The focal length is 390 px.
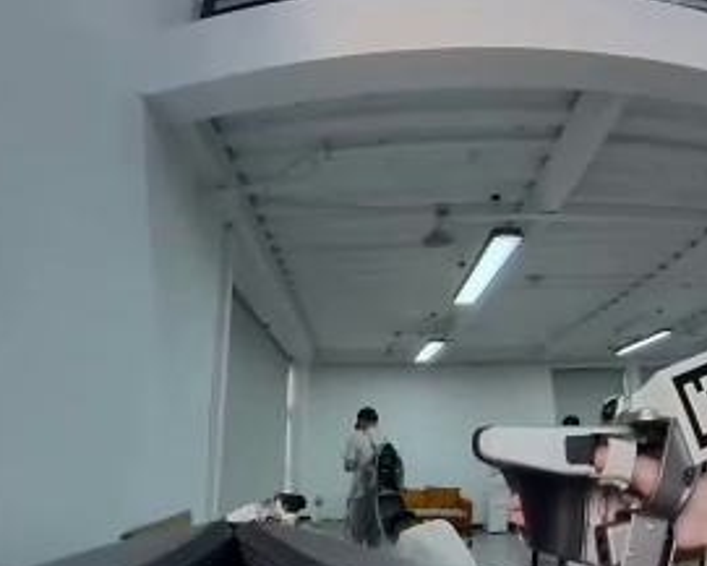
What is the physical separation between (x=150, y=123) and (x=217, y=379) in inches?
55.79

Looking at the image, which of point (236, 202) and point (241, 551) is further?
point (236, 202)

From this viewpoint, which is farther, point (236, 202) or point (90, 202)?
point (236, 202)

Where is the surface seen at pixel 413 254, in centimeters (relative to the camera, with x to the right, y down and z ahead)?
(52.7, -25.2, 356.8)

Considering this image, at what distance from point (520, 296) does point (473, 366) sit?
185.5cm

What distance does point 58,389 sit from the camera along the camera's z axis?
83.3cm

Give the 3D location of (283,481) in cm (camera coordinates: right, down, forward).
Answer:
(-83.1, 264.6, 479.1)

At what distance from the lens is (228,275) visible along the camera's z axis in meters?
2.410

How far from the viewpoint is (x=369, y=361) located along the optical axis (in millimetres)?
5676

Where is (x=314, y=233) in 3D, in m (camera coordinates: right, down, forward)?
(-0.307, -0.406, 3.211)

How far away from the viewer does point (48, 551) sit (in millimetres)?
674

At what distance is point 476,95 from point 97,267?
1.933 metres

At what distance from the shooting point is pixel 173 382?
1574 millimetres

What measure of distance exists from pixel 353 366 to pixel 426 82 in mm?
4575

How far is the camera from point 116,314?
1157 mm

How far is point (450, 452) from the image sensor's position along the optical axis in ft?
17.678

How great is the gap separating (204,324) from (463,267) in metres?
2.572

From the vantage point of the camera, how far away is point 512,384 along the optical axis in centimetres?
580.7

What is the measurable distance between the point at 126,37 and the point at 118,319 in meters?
1.178

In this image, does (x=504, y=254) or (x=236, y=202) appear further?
(x=504, y=254)

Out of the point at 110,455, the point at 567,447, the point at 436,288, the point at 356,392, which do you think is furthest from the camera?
the point at 356,392

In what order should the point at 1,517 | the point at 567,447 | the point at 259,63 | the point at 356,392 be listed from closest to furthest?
the point at 567,447 < the point at 1,517 < the point at 259,63 < the point at 356,392

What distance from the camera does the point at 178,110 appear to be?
1.549m
